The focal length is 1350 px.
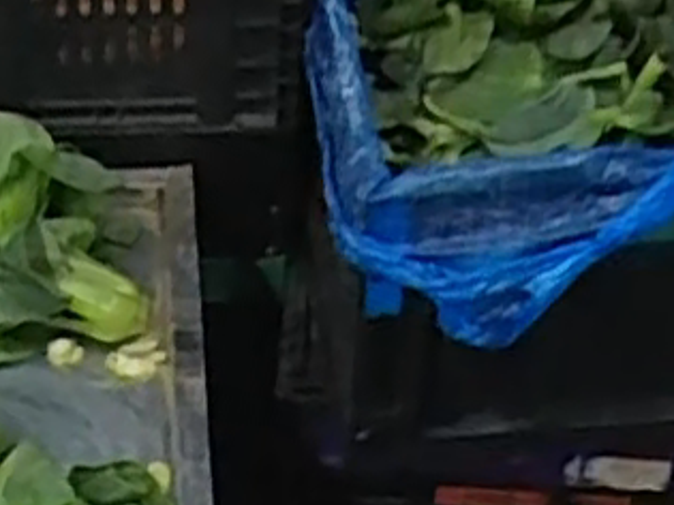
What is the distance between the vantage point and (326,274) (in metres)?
0.94

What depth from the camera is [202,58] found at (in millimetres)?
873

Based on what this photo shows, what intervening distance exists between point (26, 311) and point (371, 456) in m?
0.27

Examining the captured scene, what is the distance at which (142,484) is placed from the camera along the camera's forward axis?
0.69m

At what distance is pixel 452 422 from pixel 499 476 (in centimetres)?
11.5

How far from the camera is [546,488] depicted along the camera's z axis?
964 millimetres

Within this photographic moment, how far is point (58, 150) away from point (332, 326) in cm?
23.6

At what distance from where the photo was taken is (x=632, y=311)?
817mm

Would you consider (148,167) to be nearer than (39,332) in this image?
No

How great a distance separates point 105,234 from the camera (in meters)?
0.88

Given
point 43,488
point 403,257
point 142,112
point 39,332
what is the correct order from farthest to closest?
1. point 142,112
2. point 39,332
3. point 403,257
4. point 43,488

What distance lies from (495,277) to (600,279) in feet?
0.36

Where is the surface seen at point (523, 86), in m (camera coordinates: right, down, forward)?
(0.120, -0.107, 0.888)

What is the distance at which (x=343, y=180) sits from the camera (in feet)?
2.47

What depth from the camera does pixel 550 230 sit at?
0.72m

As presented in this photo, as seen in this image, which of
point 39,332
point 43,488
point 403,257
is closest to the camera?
point 43,488

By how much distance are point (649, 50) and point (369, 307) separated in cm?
27.9

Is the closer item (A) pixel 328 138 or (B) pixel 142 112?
(A) pixel 328 138

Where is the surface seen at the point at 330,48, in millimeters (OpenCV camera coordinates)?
(-4, -123, 816)

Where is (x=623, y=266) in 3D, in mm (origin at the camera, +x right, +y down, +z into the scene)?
(163, 8, 788)

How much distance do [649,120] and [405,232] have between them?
0.747ft

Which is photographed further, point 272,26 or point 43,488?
point 272,26

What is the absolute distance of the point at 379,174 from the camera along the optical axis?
2.442 ft
